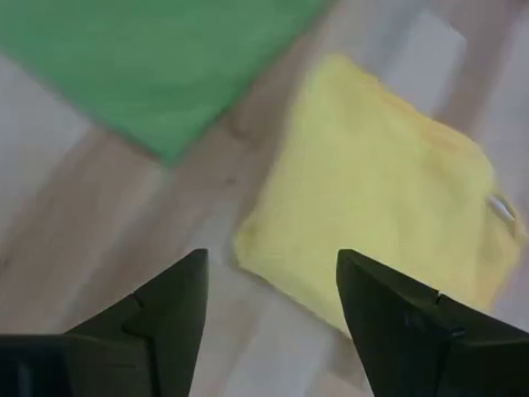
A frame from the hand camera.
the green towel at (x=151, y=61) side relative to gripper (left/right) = left
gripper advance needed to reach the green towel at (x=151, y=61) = 0.12 meters
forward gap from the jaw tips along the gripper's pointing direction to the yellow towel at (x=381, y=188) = 0.12 meters
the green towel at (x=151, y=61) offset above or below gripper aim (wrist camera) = up: 0.06 meters
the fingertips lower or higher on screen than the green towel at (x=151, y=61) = lower
